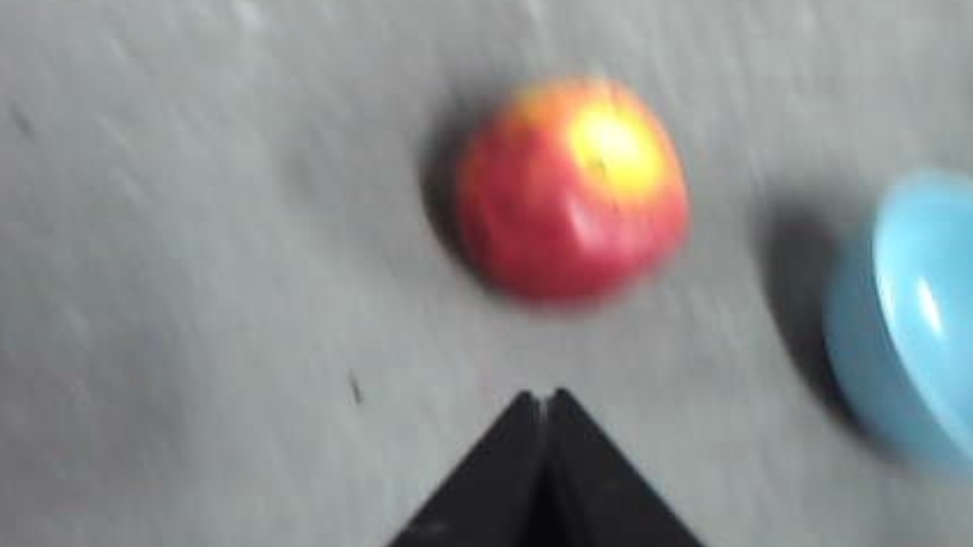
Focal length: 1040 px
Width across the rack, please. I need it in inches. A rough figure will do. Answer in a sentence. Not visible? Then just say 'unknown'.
unknown
